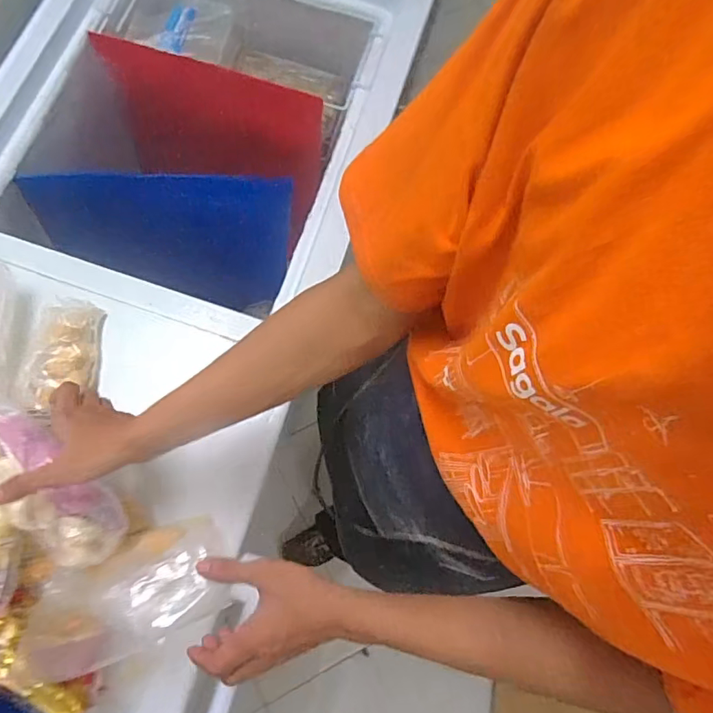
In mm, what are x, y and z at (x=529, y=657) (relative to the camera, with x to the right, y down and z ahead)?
(125, 226, 395)

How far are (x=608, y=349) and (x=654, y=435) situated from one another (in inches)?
1.75

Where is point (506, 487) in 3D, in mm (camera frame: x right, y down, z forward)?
(102, 93, 374)

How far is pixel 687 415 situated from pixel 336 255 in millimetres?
657

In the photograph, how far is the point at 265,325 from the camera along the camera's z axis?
1.464 ft

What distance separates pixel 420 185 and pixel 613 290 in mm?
149

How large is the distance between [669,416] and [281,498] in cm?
120.4

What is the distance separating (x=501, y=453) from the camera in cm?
38.4

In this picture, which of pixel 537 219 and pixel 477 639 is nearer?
pixel 537 219

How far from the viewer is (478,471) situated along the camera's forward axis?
39.6cm

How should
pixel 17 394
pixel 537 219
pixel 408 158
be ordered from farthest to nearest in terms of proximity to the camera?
1. pixel 17 394
2. pixel 408 158
3. pixel 537 219

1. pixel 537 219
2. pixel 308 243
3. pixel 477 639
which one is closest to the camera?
pixel 537 219

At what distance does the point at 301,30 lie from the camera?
3.414ft

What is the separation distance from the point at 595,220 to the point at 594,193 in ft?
0.040

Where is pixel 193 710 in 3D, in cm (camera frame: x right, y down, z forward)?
(-19.8, 42.5, 57.4)

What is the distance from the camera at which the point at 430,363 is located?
1.379 feet

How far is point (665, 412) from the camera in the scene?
24.3cm

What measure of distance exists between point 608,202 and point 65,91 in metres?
1.031

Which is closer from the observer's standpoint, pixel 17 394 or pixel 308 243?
pixel 17 394

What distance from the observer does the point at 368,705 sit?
1483 millimetres

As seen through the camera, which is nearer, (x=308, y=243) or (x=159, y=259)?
(x=308, y=243)

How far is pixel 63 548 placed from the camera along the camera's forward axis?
1.559ft

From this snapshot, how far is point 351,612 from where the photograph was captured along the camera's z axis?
42.5cm
